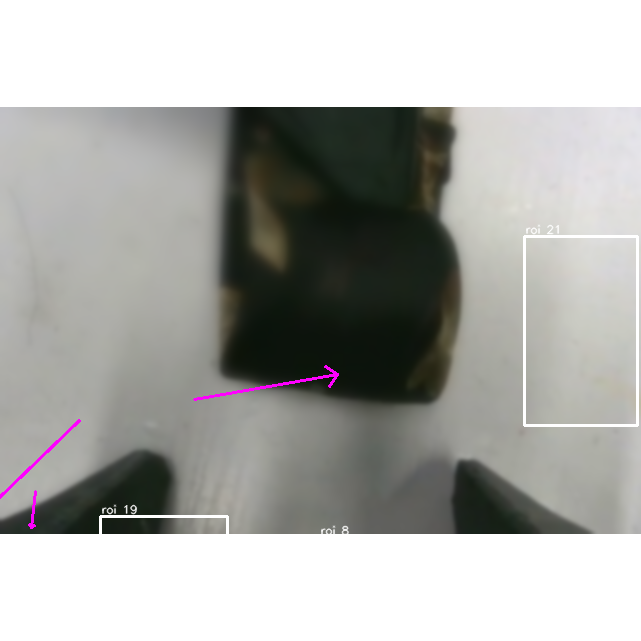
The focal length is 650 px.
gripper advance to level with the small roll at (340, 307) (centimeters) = 2
